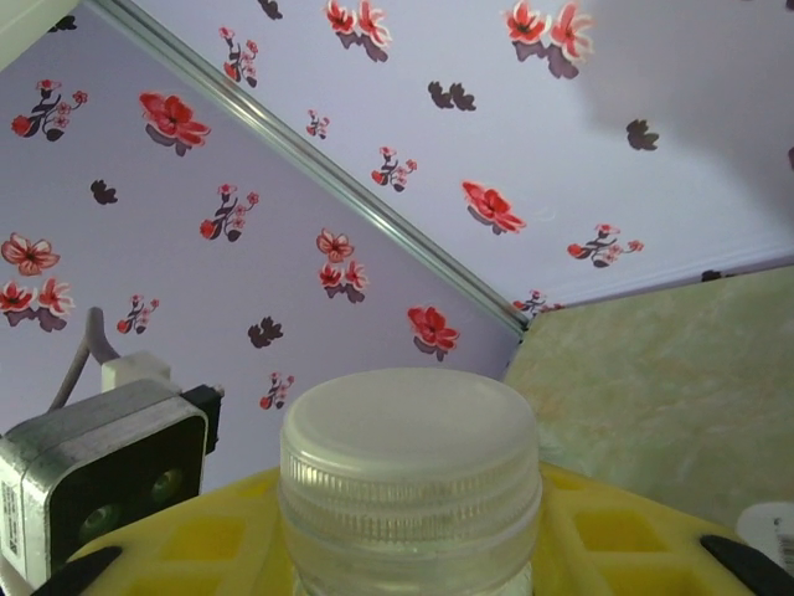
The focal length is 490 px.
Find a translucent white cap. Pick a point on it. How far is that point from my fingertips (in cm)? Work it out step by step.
Where the fingertips would meet: pixel (409, 488), depth ≈ 9.3 cm
Translucent white cap: pixel (412, 477), depth ≈ 6.8 cm
Forward = object depth − fingertip depth = 6.8 − 9.3 = -2.5 cm
Right of the fingertips ≈ 0.0 cm
Down from the fingertips ≈ -1.1 cm
Total distance = √(forward² + right² + down²) = √((-2.5)² + 0.0² + (-1.1)²) = 2.7 cm
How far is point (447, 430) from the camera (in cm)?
7.8
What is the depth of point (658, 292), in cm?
68.3
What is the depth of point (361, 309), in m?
0.878
